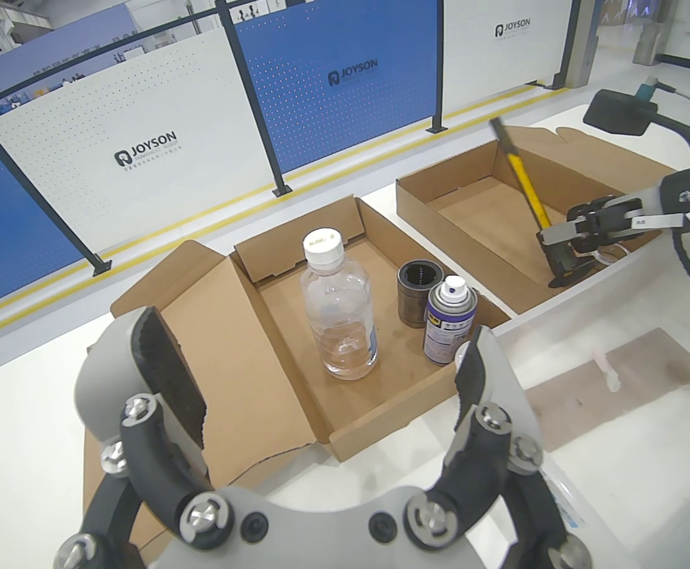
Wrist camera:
(1) What's the distance from my viewpoint to the black sleeve at pixel column 418, row 294? Give it in metres. Leave out the unit.
Solution: 0.343
(2) What's the distance from my viewpoint to the spray can at pixel column 450, row 320? Give it in metres. Leave out the unit.
Solution: 0.290
(3) What's the distance from my viewpoint to the point at column 242, row 149? Give it in metres. Leave out the unit.
Solution: 2.201
(4) What's the distance from my viewpoint to the point at column 312, row 310? Give it in metres. Leave out the unit.
Solution: 0.269
(5) What's the distance from my viewpoint to the point at column 293, row 304? Give it in metres. Leave out the unit.
Solution: 0.443
(6) What's the distance from my viewpoint to the point at column 312, row 290? Give it in metres. Leave out the unit.
Solution: 0.260
(7) Distance of the point at column 35, row 335 from the lens? Give it in metres. Leave out the unit.
Solution: 1.751
